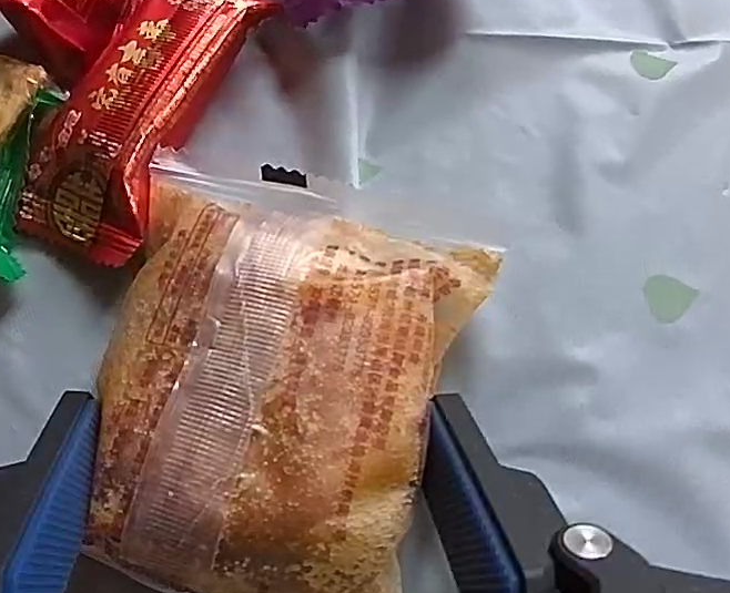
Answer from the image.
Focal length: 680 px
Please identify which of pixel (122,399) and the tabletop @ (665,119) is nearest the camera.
pixel (122,399)
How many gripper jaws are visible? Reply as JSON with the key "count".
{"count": 2}
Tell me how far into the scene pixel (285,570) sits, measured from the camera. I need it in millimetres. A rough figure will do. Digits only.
100
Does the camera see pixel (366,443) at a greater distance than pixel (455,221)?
No
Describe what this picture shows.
A gripper with blue-lined jaws is closing around a clear plastic bag of crumbly golden-brown food on a pale covering with green leaf shapes, with some shiny wrapped items at the upper left.
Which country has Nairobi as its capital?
Nairobi is the capital of Kenya.
